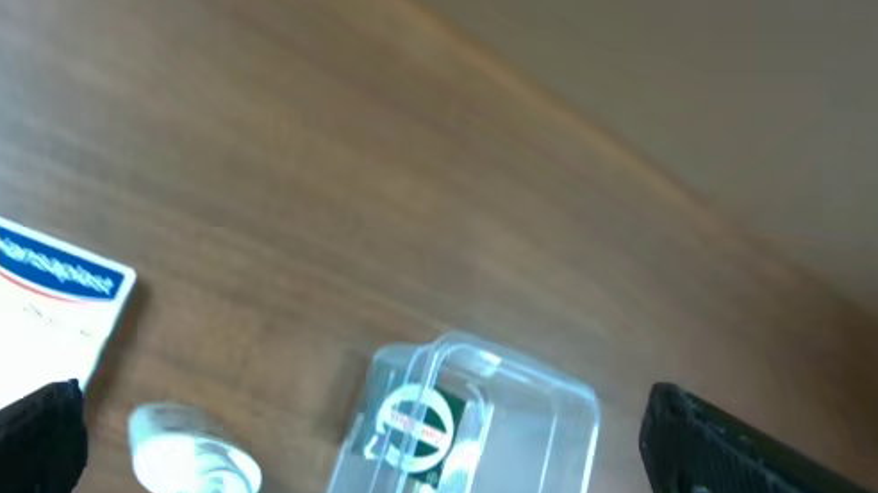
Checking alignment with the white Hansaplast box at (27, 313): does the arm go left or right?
left

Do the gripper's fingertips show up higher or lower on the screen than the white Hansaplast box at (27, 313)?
lower

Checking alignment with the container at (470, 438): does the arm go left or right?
right

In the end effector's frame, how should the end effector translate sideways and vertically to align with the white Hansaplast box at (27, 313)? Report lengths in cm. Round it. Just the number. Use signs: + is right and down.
-18, 11

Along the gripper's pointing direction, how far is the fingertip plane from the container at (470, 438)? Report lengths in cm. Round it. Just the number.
24

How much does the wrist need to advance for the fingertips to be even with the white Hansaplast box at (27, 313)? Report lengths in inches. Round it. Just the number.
7

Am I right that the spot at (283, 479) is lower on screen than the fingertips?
yes

